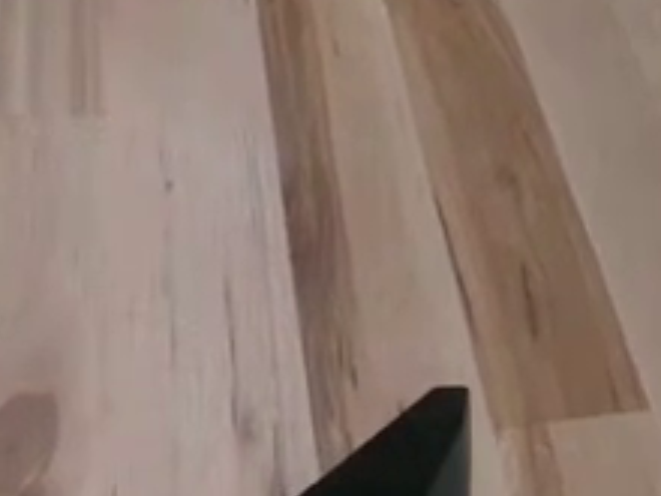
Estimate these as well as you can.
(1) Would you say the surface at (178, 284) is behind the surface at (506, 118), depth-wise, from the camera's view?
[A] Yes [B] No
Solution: [B] No
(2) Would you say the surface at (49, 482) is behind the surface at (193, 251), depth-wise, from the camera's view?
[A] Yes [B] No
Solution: [B] No
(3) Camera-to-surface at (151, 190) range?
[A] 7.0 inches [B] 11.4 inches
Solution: [B] 11.4 inches
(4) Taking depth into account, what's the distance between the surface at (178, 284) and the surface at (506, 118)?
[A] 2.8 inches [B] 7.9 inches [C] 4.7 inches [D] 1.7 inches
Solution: [C] 4.7 inches
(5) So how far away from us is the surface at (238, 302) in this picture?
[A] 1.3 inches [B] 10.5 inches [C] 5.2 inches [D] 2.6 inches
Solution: [B] 10.5 inches
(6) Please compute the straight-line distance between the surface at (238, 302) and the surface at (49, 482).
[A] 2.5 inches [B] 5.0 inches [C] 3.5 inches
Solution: [A] 2.5 inches
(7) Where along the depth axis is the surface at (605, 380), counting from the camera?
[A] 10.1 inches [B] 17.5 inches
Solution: [A] 10.1 inches
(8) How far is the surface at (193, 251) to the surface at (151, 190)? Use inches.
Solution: 1.0 inches
